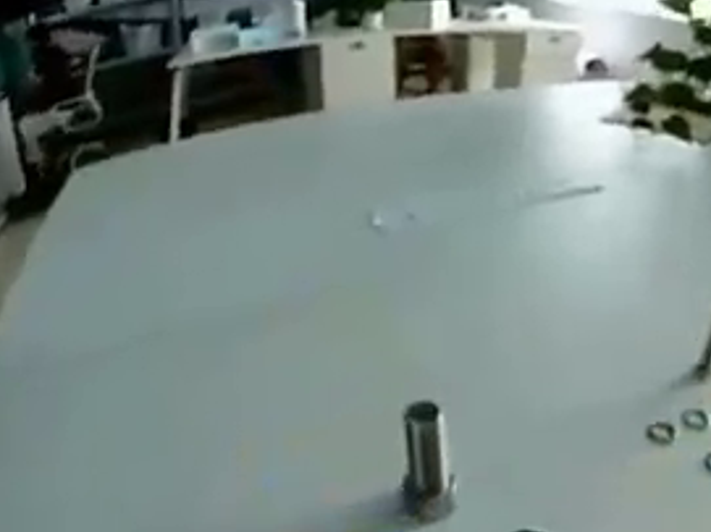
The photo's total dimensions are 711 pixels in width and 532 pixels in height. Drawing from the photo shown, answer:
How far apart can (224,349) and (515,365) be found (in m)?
0.22

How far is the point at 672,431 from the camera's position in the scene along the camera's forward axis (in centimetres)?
29.0

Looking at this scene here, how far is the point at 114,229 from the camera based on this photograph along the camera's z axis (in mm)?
680

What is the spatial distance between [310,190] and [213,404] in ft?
1.26

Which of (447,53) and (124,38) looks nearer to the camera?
(447,53)

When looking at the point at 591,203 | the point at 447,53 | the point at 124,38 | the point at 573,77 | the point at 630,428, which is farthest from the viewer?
the point at 124,38

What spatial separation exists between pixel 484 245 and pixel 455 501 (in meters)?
0.31

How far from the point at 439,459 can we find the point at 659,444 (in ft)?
0.47

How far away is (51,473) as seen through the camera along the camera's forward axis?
32.4cm

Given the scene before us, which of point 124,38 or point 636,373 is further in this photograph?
point 124,38

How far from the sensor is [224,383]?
388 millimetres

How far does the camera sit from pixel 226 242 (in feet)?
1.95

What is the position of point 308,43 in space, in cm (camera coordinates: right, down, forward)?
(-29.7, -118.6, 281.7)

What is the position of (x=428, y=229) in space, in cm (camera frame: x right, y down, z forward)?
(7.5, -3.8, 56.7)

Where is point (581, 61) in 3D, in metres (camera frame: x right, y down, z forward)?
(1.469, -1.434, 3.391)

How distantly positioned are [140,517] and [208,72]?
4924 millimetres

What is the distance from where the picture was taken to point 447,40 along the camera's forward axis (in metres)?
3.90

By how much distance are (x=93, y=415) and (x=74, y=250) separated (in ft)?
1.12

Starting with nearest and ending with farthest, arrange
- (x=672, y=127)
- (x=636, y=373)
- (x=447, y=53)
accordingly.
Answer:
(x=636, y=373) < (x=672, y=127) < (x=447, y=53)

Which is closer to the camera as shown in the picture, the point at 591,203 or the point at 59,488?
the point at 59,488

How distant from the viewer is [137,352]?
43.5 cm

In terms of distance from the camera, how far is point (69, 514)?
29.1cm

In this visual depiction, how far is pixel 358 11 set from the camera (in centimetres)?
321.9
